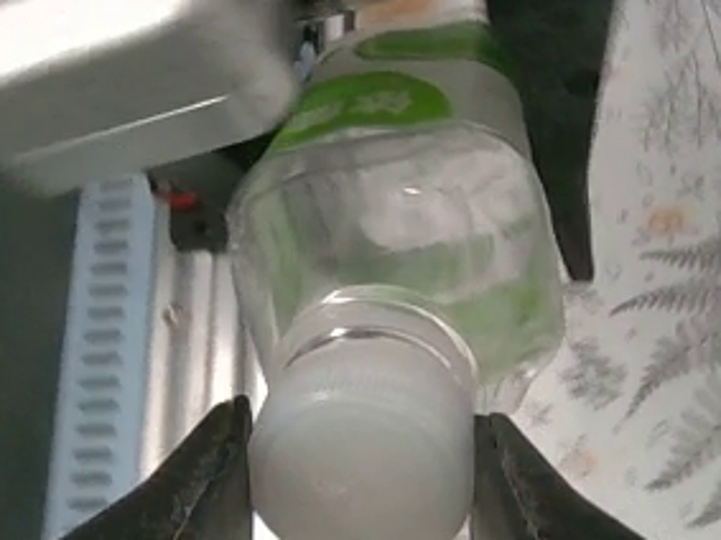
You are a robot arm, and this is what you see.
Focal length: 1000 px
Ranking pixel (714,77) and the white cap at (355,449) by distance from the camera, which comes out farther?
Pixel (714,77)
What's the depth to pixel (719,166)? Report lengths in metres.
0.420 m
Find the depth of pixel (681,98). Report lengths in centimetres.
43.7 cm
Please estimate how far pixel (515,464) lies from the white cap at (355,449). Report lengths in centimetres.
2.6 cm
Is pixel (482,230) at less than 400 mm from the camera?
Yes
